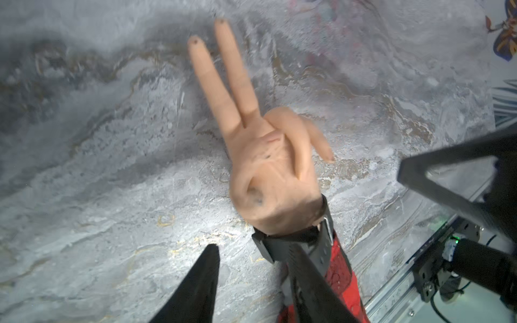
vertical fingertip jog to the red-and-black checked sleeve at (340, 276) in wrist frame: 7.5 cm down
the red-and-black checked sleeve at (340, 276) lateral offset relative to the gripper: 7.6 cm to the right
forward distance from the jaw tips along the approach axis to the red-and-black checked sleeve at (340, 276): 3.4 cm
